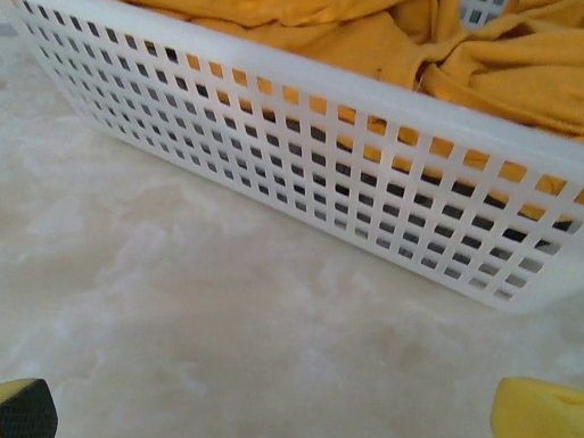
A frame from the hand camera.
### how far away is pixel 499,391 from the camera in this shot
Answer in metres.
0.09m

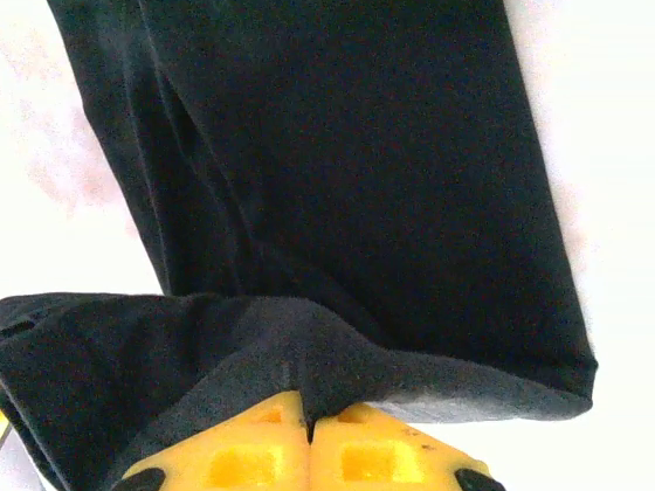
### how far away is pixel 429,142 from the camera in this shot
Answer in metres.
0.18m

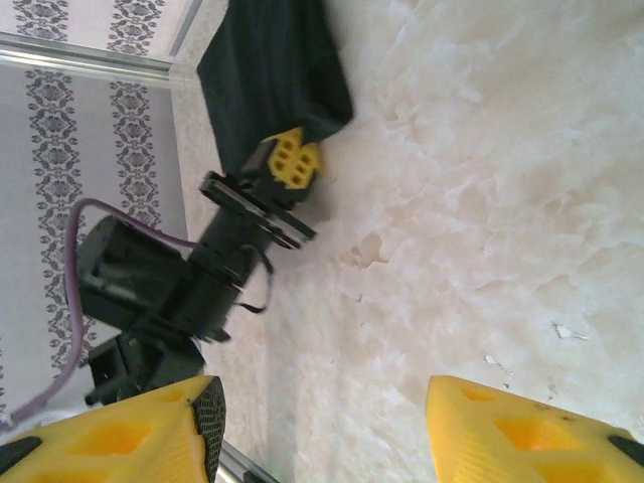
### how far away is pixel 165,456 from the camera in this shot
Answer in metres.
0.06m

